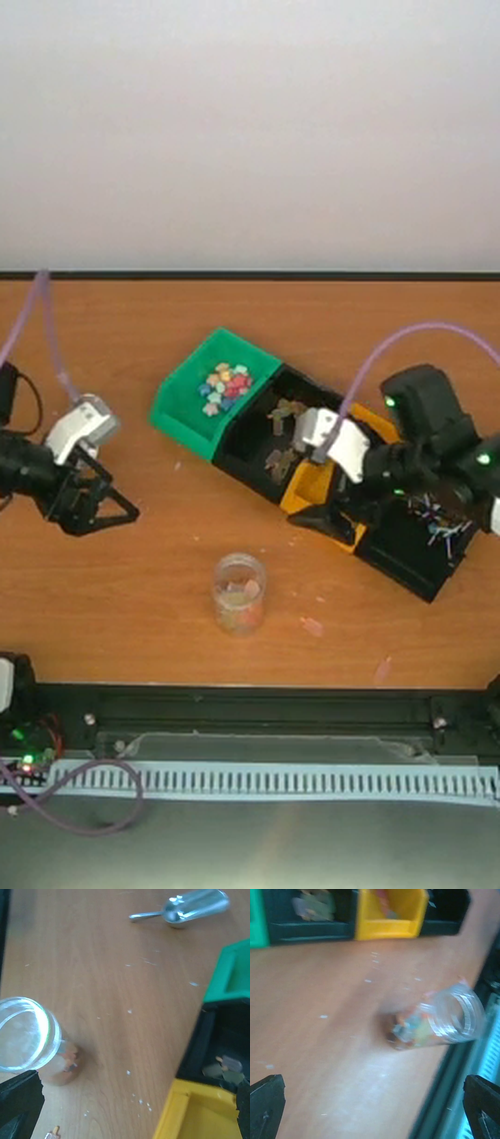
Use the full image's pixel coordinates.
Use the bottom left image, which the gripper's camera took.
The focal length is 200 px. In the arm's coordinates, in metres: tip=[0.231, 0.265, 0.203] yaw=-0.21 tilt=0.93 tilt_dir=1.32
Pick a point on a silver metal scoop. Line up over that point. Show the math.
Silver metal scoop: pixel (196, 905)
Going straight down, the gripper lands at: (133, 1107)
Gap right in the picture ≈ 0.108 m
Gap up in the picture ≈ 0.341 m
Picture right, in the arm's axes = (cos(yaw), sin(yaw)) = (cos(-0.21), sin(-0.21)) = (0.978, -0.208)
Picture up, in the arm's axes = (-sin(yaw), cos(yaw)) = (0.208, 0.978)
Move = gap right × picture right + gap up × picture up = 0.108 × (0.978, -0.208) + 0.341 × (0.208, 0.978) = (0.177, 0.311) m
Target = tip + move = (0.231, 0.265) + (0.177, 0.311) = (0.408, 0.576) m
Distance to move = √(0.177² + 0.311²) = 0.358 m
Lined up to begin with (within 0.02 m)? 0.358 ≥ 0.02, so no
